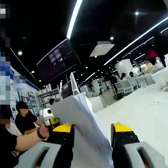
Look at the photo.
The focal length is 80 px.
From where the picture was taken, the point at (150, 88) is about 67.1 cm away.
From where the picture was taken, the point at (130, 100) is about 65.3 cm away.
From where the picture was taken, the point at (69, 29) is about 174.1 cm away.
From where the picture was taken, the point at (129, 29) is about 262.8 cm away.
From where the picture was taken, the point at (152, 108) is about 30.5 cm away.
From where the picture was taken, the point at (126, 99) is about 74.3 cm away.
